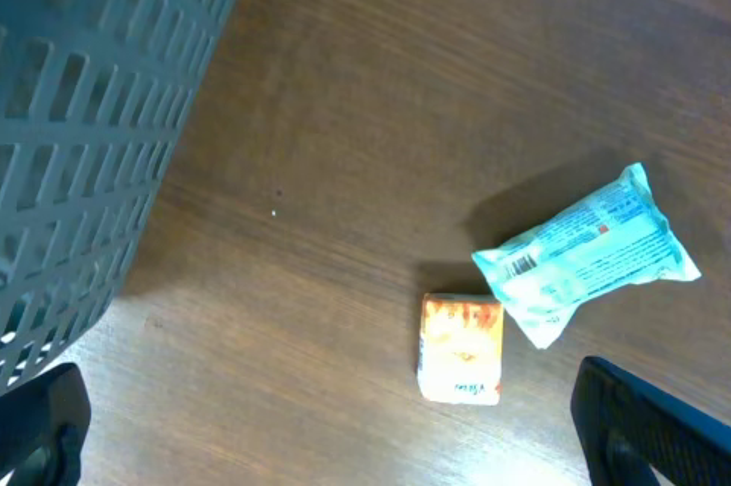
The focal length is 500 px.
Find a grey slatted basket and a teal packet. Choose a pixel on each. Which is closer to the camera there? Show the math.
Grey slatted basket: at (31, 43), depth: about 15.3 cm
Teal packet: at (608, 245), depth: about 31.5 cm
Depths: 15.3 < 31.5
Answer: grey slatted basket
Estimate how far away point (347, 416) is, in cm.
38.4
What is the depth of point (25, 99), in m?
0.159
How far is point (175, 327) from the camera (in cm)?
38.9
